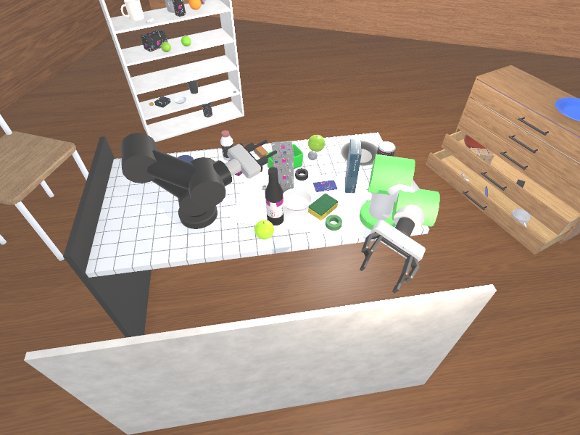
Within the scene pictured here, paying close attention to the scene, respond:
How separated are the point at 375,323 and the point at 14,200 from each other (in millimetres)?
1605

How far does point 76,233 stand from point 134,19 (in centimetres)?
159.1

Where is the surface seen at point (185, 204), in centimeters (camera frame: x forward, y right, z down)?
(122.4, -34.3, -4.4)

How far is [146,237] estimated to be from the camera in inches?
50.83

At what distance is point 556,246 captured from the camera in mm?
2011

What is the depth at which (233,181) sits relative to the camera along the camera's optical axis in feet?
4.85

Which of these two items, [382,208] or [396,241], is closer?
[396,241]

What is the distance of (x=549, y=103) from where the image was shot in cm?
192.2

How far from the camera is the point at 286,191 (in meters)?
1.40

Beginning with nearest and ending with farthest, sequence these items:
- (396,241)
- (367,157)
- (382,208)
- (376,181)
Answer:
(396,241) → (376,181) → (382,208) → (367,157)

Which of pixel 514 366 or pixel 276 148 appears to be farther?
pixel 514 366

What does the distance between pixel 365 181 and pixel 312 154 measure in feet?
0.80

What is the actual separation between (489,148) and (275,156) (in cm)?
152.6

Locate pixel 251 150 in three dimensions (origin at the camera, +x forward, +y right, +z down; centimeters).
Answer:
(121.2, -12.6, -21.7)

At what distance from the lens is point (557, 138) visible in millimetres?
1828

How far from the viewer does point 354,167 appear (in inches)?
52.46

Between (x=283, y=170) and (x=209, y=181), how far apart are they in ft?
1.20

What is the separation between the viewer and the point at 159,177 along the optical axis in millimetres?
1096

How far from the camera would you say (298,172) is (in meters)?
1.49

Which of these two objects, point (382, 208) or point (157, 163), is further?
point (382, 208)

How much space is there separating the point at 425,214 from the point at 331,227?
1.136 ft

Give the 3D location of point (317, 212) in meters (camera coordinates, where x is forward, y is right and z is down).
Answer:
(1.321, 0.096, -0.017)

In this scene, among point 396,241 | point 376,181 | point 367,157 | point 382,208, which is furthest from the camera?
point 367,157
